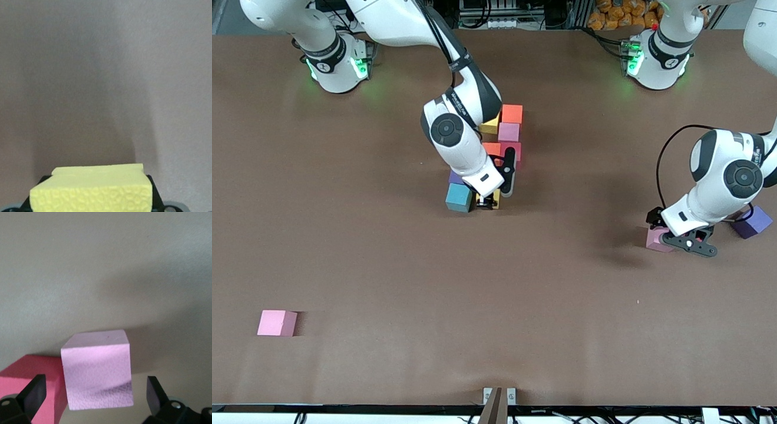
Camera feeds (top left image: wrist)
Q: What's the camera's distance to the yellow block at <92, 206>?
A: 4.8 inches
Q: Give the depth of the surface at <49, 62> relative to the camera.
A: 8.0 inches
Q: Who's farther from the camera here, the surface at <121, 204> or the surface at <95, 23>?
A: The surface at <95, 23>
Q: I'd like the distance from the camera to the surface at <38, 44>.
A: 8.0 inches
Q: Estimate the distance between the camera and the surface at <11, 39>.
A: 8.1 inches
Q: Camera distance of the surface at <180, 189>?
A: 7.6 inches
